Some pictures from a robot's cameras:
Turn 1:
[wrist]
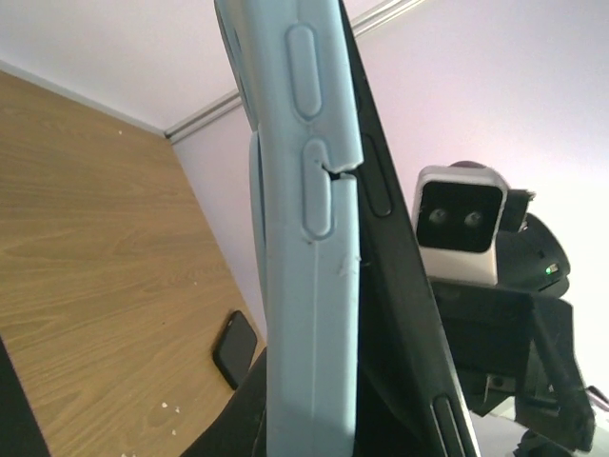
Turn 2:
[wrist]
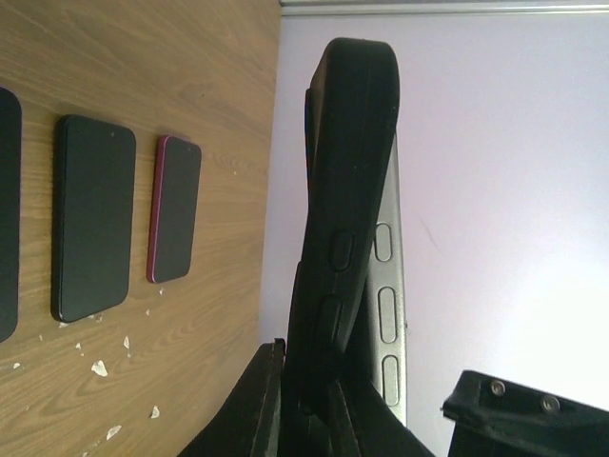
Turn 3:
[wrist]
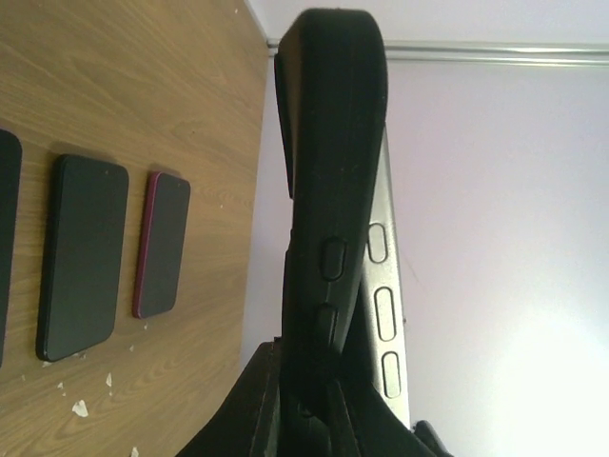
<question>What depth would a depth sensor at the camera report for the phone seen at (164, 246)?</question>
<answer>Approx. 39 centimetres</answer>
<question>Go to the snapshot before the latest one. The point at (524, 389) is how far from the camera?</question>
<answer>Approx. 17 centimetres</answer>
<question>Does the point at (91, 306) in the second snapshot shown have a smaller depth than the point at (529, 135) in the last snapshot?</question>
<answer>Yes</answer>
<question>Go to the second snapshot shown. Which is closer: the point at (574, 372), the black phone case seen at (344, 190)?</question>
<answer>The black phone case seen at (344, 190)</answer>
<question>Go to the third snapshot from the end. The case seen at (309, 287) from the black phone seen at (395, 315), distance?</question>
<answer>Approx. 2 centimetres</answer>
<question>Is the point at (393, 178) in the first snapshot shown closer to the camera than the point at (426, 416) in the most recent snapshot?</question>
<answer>Yes</answer>
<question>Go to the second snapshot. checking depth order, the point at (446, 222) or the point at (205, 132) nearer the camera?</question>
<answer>The point at (205, 132)</answer>
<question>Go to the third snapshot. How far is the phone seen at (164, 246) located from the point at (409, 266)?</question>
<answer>Approx. 48 centimetres</answer>
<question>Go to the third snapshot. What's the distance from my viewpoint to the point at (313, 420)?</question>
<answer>Approx. 8 centimetres</answer>
